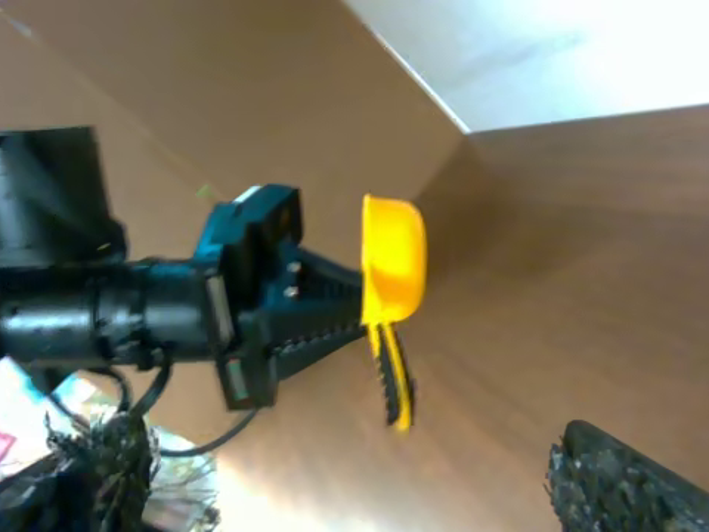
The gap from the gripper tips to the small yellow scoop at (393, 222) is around 138 mm.
